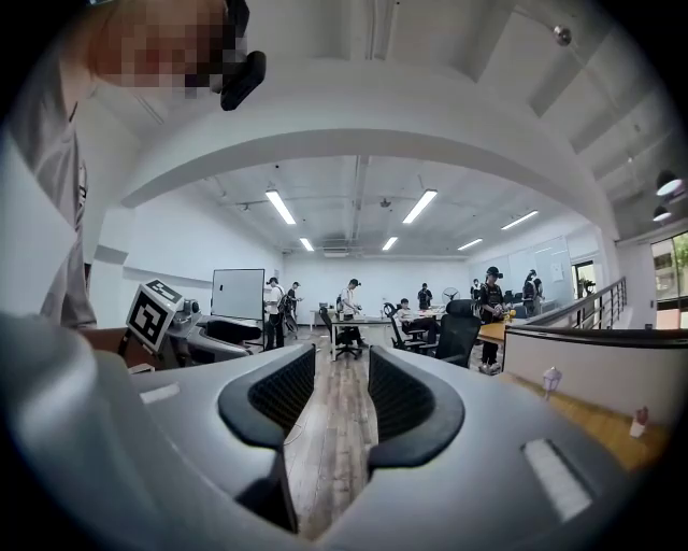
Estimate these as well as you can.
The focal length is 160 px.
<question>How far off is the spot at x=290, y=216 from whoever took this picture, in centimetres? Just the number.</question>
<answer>331.7</answer>
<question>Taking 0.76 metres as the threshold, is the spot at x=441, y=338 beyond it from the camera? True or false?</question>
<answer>True.</answer>
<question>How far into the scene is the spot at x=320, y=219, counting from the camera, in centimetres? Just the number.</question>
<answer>459.0</answer>
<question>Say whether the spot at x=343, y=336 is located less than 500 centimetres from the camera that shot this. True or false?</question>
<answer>True.</answer>
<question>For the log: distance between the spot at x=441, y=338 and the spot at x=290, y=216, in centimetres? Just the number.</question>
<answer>340.0</answer>
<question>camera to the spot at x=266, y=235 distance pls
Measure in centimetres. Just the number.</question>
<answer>504.6</answer>
